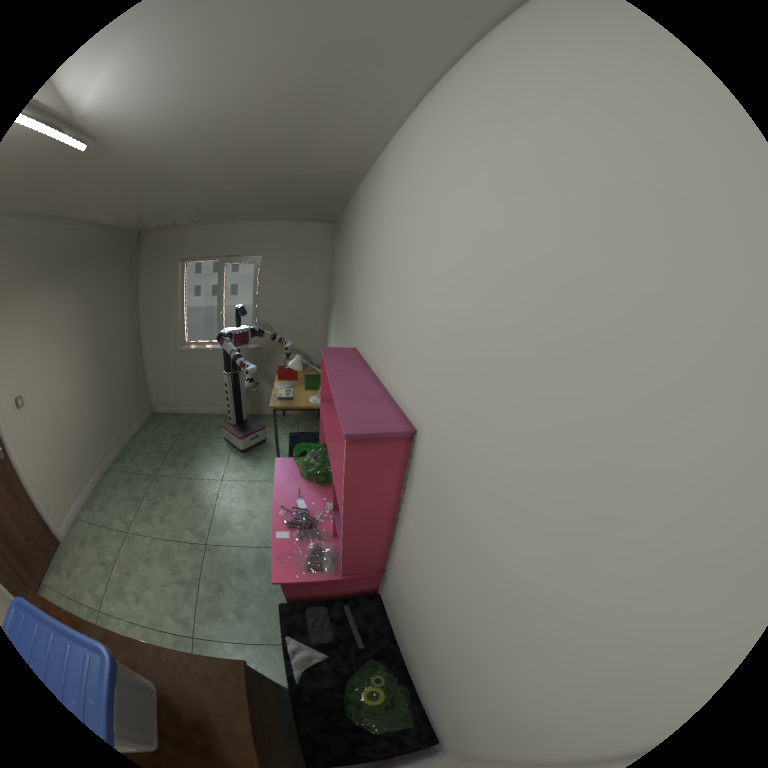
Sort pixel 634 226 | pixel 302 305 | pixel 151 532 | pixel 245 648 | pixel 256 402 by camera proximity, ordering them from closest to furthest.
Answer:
pixel 634 226
pixel 245 648
pixel 151 532
pixel 302 305
pixel 256 402

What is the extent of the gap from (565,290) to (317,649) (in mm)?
1374

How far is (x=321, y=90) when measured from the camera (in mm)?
545

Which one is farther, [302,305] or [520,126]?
[302,305]

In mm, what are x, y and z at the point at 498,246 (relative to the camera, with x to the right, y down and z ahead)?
(196, -235, 399)

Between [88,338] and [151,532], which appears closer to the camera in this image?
[151,532]

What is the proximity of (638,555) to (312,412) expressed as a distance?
12.718ft

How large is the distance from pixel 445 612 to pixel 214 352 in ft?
12.014

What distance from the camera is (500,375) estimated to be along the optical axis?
41.8cm

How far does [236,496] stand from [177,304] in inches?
98.98

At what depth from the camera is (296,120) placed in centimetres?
74.1

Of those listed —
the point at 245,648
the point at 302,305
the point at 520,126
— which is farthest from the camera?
the point at 302,305

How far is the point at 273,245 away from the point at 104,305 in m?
2.190

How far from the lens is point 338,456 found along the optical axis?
110.7 centimetres

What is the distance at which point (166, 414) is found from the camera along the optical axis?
3.088 m

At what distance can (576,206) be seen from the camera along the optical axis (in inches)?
9.29

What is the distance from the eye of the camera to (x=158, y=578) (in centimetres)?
110.4

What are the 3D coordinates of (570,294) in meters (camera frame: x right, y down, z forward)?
(0.234, -0.112, 0.275)

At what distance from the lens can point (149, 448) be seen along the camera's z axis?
7.705 feet

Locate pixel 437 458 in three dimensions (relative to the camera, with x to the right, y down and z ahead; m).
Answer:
(0.126, 0.176, 0.621)

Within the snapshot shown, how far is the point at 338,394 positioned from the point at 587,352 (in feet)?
2.455

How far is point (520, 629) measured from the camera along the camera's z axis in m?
0.285

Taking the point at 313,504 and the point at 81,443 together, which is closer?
the point at 313,504
